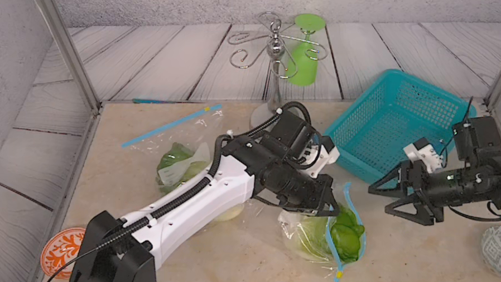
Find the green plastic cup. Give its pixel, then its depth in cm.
(304, 63), 109.3 cm
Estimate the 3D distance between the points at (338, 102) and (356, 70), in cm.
11.1
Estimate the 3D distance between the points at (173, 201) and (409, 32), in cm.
84.3
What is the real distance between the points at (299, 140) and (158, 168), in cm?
43.3
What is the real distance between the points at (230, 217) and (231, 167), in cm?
40.0
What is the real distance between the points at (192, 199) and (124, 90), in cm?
82.9
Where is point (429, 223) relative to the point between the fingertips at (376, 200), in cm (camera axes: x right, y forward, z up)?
7.9, -4.2, -3.3
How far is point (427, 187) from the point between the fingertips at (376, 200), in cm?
10.7
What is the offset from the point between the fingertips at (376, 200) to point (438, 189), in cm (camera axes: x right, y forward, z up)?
7.6, -8.9, 3.1
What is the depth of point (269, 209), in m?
1.014
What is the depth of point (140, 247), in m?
0.463
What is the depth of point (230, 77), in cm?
121.9
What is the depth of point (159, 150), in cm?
105.5
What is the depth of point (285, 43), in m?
0.976
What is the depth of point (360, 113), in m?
1.125
